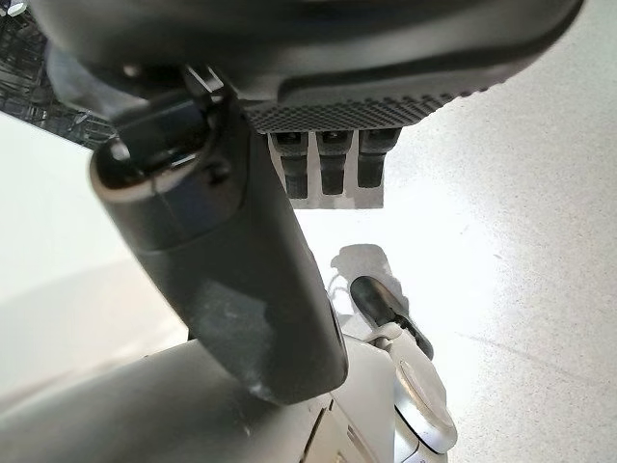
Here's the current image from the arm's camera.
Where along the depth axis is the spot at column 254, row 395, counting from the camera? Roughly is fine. 4 inches
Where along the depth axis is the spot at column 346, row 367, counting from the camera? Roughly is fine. 4 inches
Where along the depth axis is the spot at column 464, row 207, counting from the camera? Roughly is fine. 24 inches
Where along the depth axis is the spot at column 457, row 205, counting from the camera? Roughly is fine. 24 inches
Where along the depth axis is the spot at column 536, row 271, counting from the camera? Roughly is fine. 22 inches
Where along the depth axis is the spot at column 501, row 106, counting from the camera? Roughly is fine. 24 inches
